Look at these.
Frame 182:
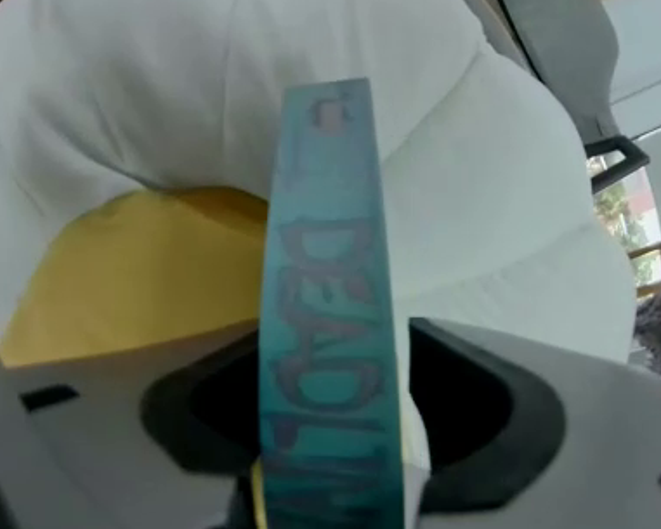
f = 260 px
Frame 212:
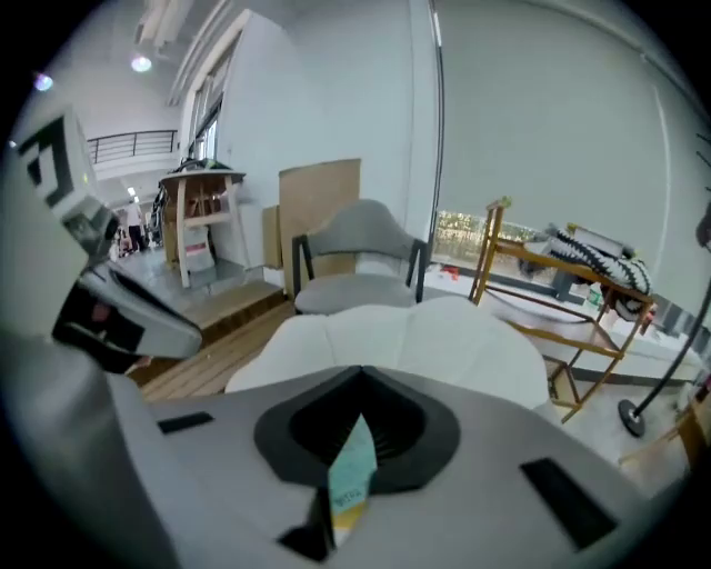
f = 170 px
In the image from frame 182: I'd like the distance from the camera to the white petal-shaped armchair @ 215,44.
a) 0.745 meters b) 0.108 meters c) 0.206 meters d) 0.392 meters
b)

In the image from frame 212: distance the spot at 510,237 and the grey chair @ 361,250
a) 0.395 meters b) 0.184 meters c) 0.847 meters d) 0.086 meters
c)

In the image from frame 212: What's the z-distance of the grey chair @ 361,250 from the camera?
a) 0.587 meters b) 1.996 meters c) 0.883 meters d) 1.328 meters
c)

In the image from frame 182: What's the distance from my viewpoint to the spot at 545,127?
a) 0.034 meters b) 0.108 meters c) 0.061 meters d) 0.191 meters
d)

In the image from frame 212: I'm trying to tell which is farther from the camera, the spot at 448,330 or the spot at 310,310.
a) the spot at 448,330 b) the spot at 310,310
b)

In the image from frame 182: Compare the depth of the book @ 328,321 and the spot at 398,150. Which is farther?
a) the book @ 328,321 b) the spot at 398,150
b)

